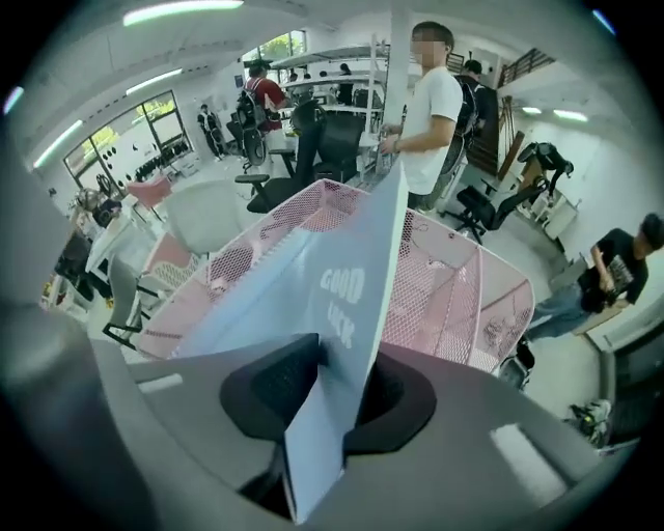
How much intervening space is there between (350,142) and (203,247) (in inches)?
57.96

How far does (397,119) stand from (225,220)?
258.0 cm

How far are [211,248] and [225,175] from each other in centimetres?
320.0

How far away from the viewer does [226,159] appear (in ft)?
10.810

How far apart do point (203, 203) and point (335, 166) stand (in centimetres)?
119.4

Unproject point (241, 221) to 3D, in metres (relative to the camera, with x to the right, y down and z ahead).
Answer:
(-0.475, -0.197, 0.723)

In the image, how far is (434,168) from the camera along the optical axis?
2.258 feet

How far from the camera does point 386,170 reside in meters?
2.285

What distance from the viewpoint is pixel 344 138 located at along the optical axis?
4.191 ft

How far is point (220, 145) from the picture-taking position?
3198 millimetres

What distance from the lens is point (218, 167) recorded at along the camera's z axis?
308.0cm

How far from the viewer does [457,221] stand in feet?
5.627

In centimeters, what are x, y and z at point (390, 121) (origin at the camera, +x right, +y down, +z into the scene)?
(82.2, -200.6, 176.5)

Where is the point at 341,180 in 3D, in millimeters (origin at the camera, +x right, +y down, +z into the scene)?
(74, -743, 1386)

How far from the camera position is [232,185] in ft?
1.961

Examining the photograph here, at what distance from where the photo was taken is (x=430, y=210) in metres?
1.753
